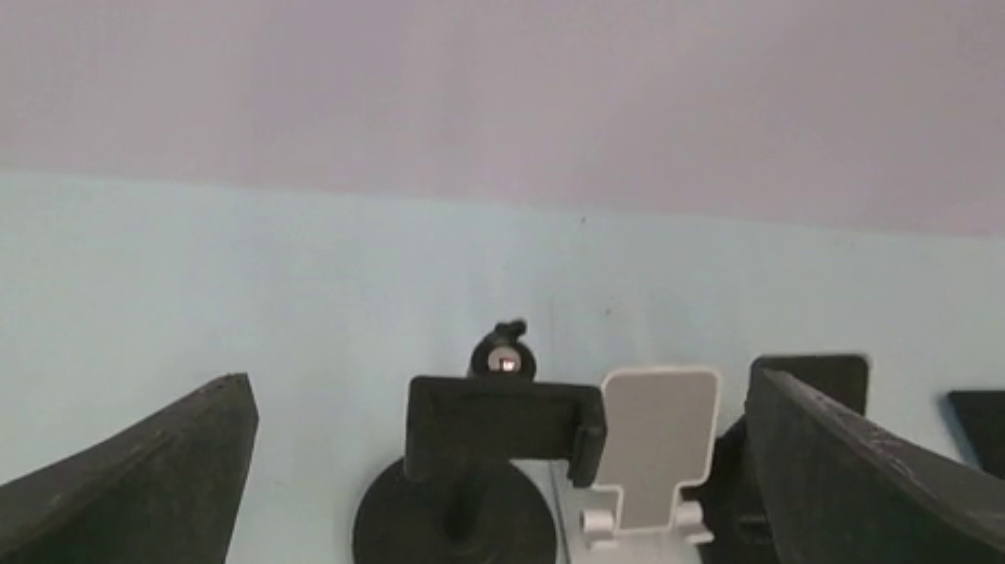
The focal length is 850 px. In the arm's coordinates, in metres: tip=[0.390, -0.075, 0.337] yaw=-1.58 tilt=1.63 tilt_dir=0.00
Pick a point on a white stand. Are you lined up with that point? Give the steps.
White stand: at (645, 495)
Spot straight below the gripper: below the image
Gap right in the image ≈ 0.111 m
Gap up in the image ≈ 0.126 m
Image right, in the arm's axes = (cos(yaw), sin(yaw)) = (cos(-1.58), sin(-1.58)) = (-0.009, -1.000)
Image up, in the arm's axes = (-sin(yaw), cos(yaw)) = (1.000, -0.009)
Move = gap right × image right + gap up × image up = 0.111 × (-0.009, -1.000) + 0.126 × (1.000, -0.009) = (0.125, -0.112) m
Goal = tip + move = (0.390, -0.075) + (0.125, -0.112) = (0.515, -0.187) m
Distance to move = √(0.125² + (-0.112)²) = 0.168 m
Lined up (within 0.02 m)? 0.168 ≥ 0.02, so no
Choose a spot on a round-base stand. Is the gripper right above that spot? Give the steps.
Round-base stand: at (461, 560)
Spot straight below the gripper: below the image
Gap right in the image ≈ 0.020 m
Gap up in the image ≈ 0.102 m
Image right, in the arm's axes = (cos(yaw), sin(yaw)) = (cos(-1.58), sin(-1.58)) = (-0.009, -1.000)
Image up, in the arm's axes = (-sin(yaw), cos(yaw)) = (1.000, -0.009)
Move = gap right × image right + gap up × image up = 0.020 × (-0.009, -1.000) + 0.102 × (1.000, -0.009) = (0.102, -0.021) m
Goal = tip + move = (0.390, -0.075) + (0.102, -0.021) = (0.492, -0.096) m
Distance to move = √(0.102² + (-0.021)²) = 0.104 m
Lined up (within 0.02 m)? 0.104 ≥ 0.02, so no
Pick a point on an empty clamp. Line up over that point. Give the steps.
Empty clamp: at (500, 424)
Spot straight below the gripper: below the image
Gap right in the image ≈ 0.019 m
Gap up in the image ≈ 0.086 m
Image right, in the arm's axes = (cos(yaw), sin(yaw)) = (cos(-1.58), sin(-1.58)) = (-0.009, -1.000)
Image up, in the arm's axes = (-sin(yaw), cos(yaw)) = (1.000, -0.009)
Move = gap right × image right + gap up × image up = 0.019 × (-0.009, -1.000) + 0.086 × (1.000, -0.009) = (0.086, -0.020) m
Goal = tip + move = (0.390, -0.075) + (0.086, -0.020) = (0.476, -0.095) m
Distance to move = √(0.086² + (-0.020)²) = 0.088 m
Lined up before moving (within 0.02 m)? 0.088 ≥ 0.02, so no
